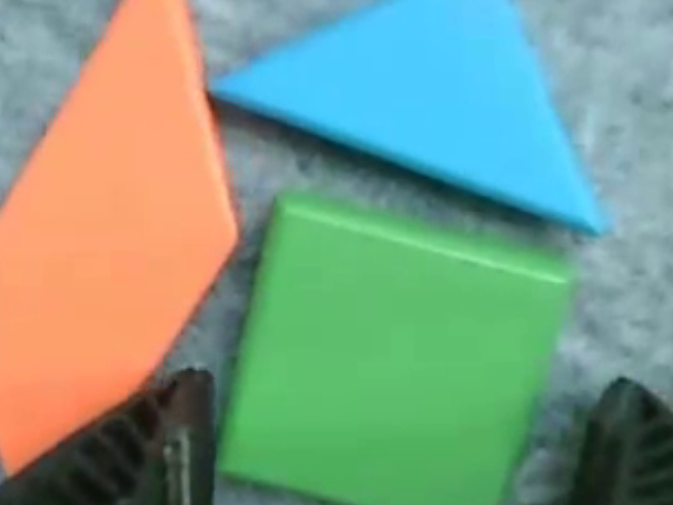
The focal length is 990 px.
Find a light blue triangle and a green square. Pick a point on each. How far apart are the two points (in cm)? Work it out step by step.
Light blue triangle: pixel (424, 80), depth ≈ 10.9 cm
Green square: pixel (400, 334), depth ≈ 11.5 cm
Gap across the image ≈ 2.9 cm
Depth gap = 11.5 − 10.9 = 0.6 cm
Total distance = √(gap across the image² + depth gap²) = √(2.9² + 0.6²) = 3.0 cm
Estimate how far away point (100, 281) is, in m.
0.116
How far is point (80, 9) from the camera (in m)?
0.119
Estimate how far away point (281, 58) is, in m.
0.110
